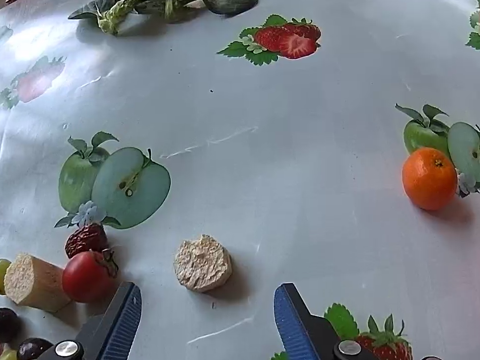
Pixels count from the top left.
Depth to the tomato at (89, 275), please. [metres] 0.159 m
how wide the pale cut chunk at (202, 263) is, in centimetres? 3.0 cm
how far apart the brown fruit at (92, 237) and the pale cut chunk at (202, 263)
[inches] 2.9 in
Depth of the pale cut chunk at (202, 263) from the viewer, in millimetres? 156 mm
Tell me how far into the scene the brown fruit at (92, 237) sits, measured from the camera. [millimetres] 179 mm
